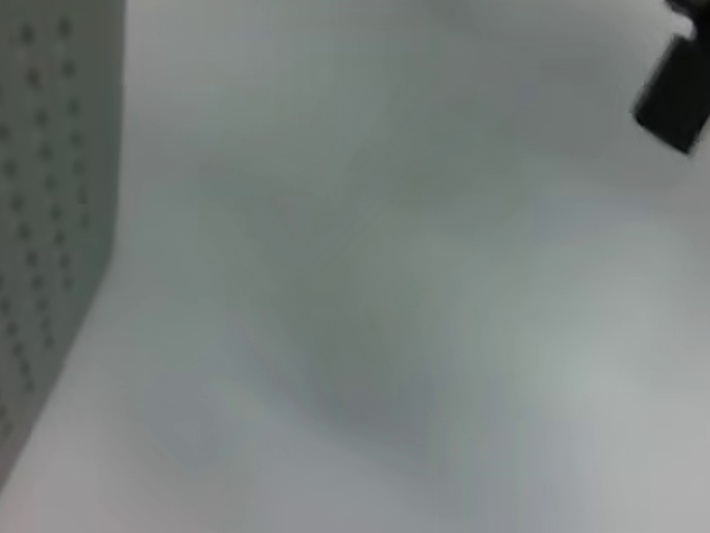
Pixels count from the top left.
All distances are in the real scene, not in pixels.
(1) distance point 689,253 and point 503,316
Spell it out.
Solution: Two inches.
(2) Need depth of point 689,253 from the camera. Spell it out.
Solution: Twelve inches.
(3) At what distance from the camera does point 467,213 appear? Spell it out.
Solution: Twelve inches.
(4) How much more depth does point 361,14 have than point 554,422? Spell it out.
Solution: Two inches.
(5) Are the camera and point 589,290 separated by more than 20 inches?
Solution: No.
